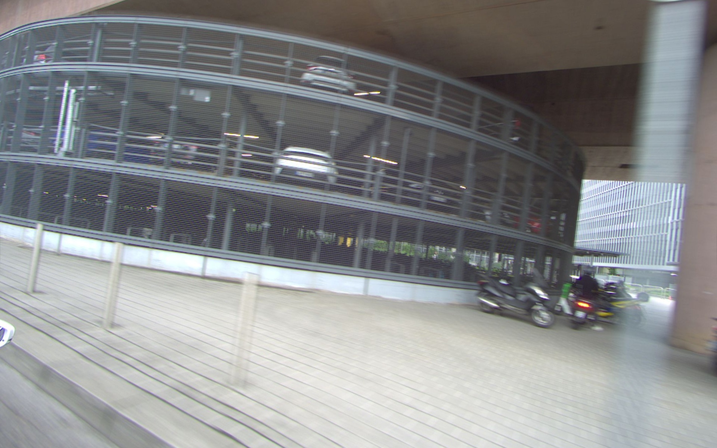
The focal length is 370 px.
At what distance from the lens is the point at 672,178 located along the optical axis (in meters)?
1.52

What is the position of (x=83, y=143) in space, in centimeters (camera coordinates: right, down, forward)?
(-767, -242, 1022)

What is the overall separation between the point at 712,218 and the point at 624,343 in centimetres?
348

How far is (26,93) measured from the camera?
11.2m

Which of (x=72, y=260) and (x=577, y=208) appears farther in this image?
(x=577, y=208)

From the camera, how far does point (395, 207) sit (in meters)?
10.3

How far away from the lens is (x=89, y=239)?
988 cm

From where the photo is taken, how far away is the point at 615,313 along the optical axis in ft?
38.1

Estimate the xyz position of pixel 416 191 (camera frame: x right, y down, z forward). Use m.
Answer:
(1.62, -1.19, 10.67)

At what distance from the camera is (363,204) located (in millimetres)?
10026

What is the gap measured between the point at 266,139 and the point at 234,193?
5327 mm

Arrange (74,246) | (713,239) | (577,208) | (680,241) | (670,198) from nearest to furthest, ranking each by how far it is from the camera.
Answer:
(670,198) → (713,239) → (680,241) → (74,246) → (577,208)

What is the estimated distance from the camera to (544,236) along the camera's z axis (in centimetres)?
1332

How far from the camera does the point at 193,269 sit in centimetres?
949

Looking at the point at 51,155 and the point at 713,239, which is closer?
the point at 713,239

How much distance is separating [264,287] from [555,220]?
36.8 ft

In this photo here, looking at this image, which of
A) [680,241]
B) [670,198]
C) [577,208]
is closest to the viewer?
[670,198]

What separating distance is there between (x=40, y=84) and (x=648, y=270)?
16.6 meters

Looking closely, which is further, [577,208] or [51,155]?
[577,208]

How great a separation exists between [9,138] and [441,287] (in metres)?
14.1

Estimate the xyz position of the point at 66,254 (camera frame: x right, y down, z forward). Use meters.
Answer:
(-7.96, 0.54, 9.98)

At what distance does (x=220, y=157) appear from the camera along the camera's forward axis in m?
9.57

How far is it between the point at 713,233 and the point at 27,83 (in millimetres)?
18955
